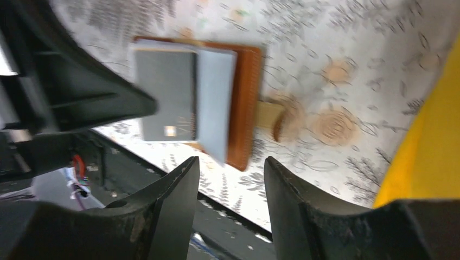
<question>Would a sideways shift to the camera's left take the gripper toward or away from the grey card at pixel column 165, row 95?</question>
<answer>toward</answer>
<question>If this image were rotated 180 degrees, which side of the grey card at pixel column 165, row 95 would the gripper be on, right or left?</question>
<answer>left</answer>
